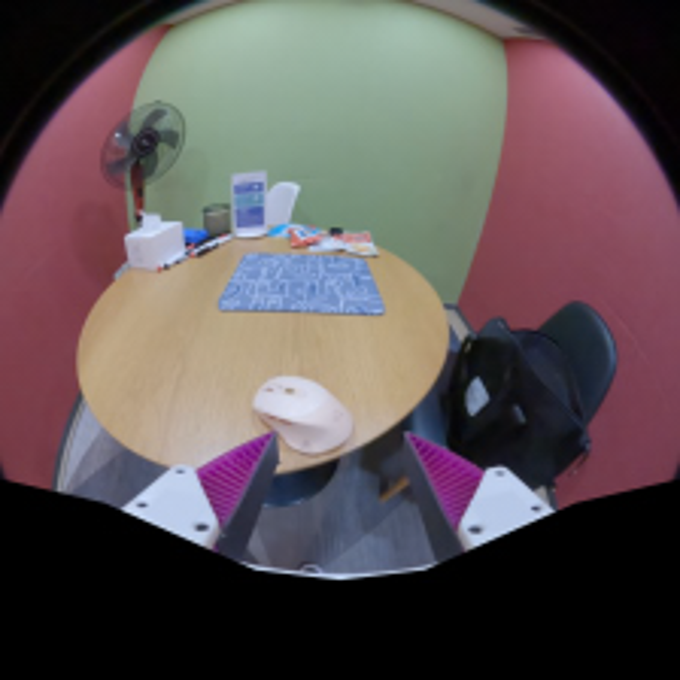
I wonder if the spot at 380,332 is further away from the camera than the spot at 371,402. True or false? True
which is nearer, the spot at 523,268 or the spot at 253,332 The spot at 253,332
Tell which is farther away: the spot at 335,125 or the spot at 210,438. The spot at 335,125
